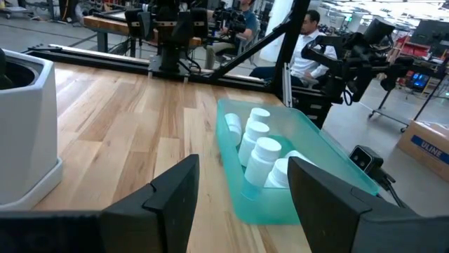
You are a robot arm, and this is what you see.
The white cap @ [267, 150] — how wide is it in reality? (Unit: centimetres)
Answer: Just about 3.4 centimetres.
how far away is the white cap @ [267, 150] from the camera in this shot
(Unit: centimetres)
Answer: 31.4 centimetres.
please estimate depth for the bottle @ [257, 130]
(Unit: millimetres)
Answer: The bottle @ [257, 130] sits about 358 millimetres away.
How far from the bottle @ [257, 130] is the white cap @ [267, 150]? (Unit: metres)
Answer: Roughly 0.052 metres.
